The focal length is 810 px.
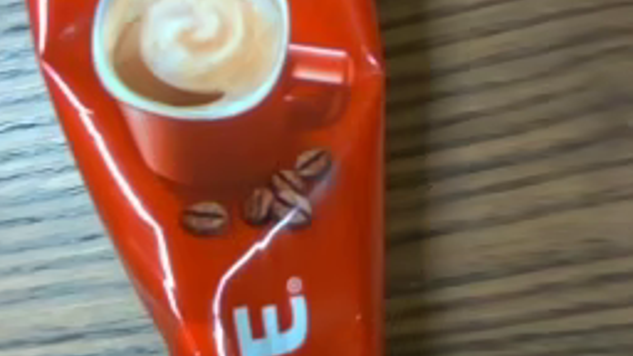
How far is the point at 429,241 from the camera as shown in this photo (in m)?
0.09

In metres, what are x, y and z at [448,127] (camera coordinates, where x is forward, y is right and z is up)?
(0.090, 0.015, 0.005)

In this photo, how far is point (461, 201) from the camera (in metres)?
0.09

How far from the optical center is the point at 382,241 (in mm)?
81

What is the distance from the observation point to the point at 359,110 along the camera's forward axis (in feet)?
0.25

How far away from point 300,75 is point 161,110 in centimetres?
1.3

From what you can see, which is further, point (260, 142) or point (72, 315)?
point (72, 315)

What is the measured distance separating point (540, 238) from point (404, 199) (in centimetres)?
1.6

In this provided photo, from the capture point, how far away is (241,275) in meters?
0.07

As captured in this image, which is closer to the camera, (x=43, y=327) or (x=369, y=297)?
(x=369, y=297)

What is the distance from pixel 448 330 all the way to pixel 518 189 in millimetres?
18

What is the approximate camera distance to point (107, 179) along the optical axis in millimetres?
76

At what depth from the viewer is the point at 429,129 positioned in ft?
0.30

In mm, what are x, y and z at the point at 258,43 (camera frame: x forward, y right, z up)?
(75, -5, 12)

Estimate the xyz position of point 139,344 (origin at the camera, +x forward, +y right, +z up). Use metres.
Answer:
(0.098, -0.022, -0.021)

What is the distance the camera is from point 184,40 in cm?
7.4

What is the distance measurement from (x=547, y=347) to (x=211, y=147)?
0.147 ft

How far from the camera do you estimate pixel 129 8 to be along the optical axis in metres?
0.07
